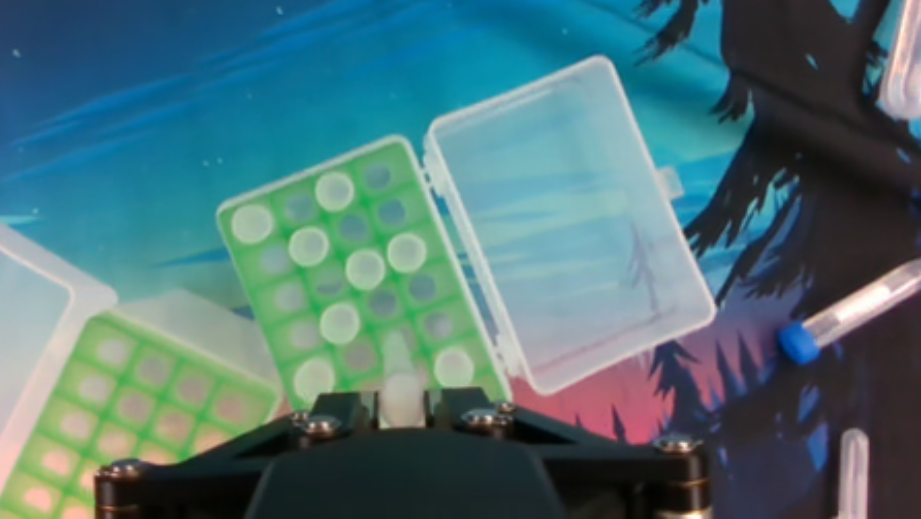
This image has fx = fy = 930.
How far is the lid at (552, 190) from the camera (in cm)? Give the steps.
True span ≈ 15.9 cm
Opposite edges: (513, 91), (619, 358)
Apparent span = sqrt((619 - 513)^2 + (358 - 91)^2) = 287 px
Distance = focal length * true span / apparent span = 930 * 15.9 / 287 = 51.5 cm
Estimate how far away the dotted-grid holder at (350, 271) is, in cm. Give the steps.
True span ≈ 8.4 cm
Opposite edges: (266, 339), (454, 263)
Apparent span = sqrt((454 - 266)^2 + (339 - 263)^2) = 203 px
Distance = focal length * true span / apparent span = 930 * 8.4 / 203 = 38.5 cm
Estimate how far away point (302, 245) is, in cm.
37.5
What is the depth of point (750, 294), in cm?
51.9
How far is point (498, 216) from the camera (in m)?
0.52
